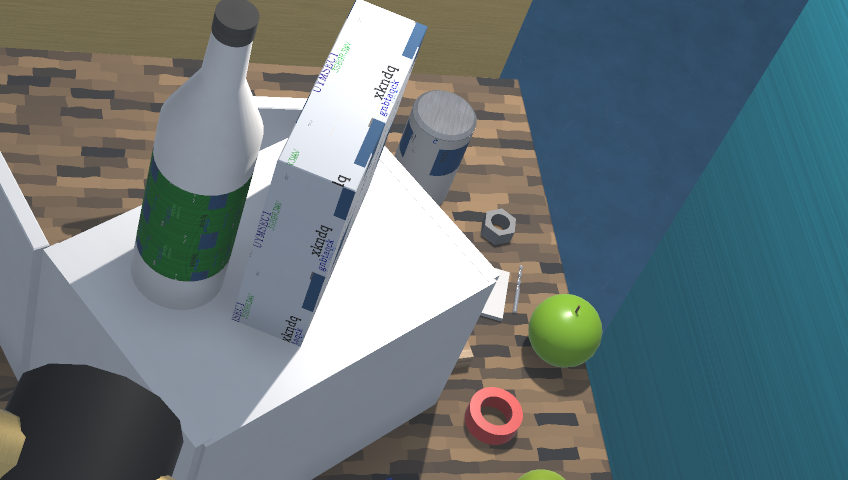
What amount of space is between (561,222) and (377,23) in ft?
5.260

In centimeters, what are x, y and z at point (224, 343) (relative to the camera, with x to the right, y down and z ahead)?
(-15.8, 8.2, 129.2)

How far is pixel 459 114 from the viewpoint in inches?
63.91

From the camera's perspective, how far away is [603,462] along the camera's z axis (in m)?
1.567

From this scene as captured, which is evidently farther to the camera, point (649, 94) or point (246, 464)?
point (649, 94)

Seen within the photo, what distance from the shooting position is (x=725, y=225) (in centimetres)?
200.5

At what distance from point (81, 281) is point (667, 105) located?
1944 mm

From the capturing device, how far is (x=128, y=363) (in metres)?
1.263

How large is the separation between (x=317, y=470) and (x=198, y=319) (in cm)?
23.6

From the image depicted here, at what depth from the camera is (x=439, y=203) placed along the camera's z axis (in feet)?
5.570

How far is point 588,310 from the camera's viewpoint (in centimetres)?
158.9

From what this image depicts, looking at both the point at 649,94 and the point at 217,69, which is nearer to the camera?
the point at 217,69

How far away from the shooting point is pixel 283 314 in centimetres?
128.1

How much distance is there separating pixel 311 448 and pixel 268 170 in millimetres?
243

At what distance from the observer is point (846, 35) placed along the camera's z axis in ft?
5.742

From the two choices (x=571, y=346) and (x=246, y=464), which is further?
(x=571, y=346)

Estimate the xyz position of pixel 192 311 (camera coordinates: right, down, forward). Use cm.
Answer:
(-18.5, 5.7, 130.2)

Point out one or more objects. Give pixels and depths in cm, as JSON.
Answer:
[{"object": "can", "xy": [436, 140], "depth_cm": 160.5}, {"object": "box", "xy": [326, 171], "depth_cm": 115.4}]
